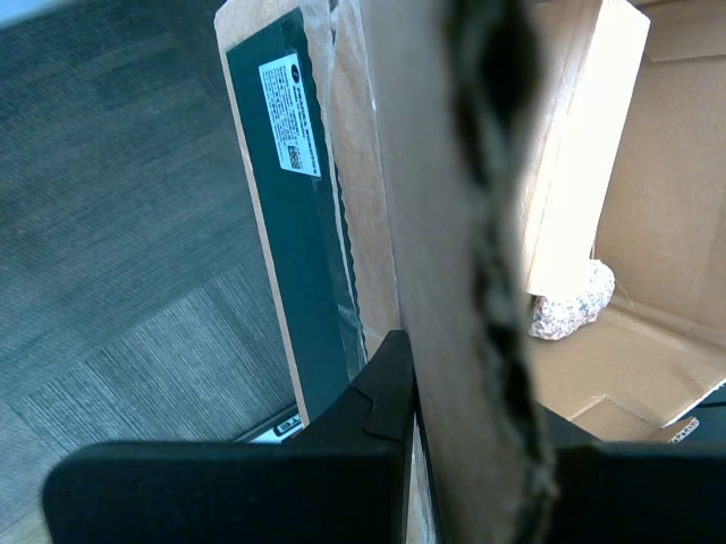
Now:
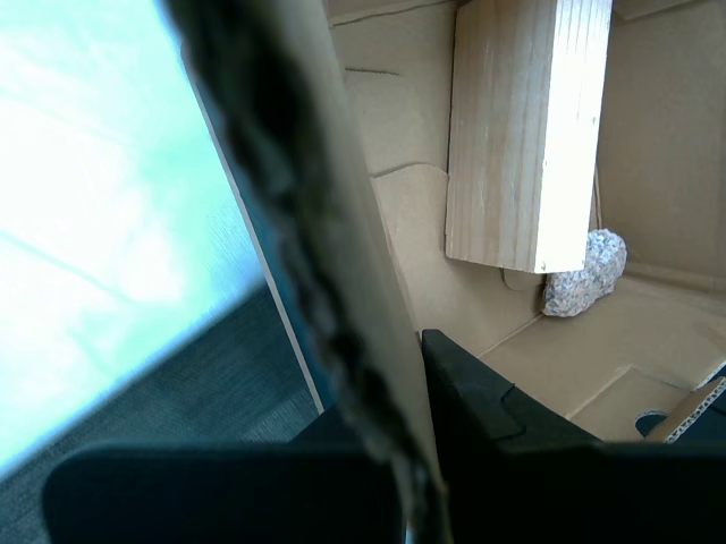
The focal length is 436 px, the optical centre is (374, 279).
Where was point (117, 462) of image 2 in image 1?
on the gripper
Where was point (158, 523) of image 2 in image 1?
on the gripper
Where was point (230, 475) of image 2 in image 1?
on the gripper
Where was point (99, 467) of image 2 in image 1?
on the gripper
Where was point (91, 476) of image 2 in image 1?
on the gripper
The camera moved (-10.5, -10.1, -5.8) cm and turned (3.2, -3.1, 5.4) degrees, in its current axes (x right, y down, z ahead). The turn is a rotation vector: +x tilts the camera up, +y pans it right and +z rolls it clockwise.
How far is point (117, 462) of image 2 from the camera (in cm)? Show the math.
Match in image 1: it moves with the camera, so can't triangulate
Depth by eye ≈ 3.0 cm
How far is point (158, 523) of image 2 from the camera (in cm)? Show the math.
Match in image 1: it moves with the camera, so can't triangulate
Depth by eye ≈ 3.1 cm
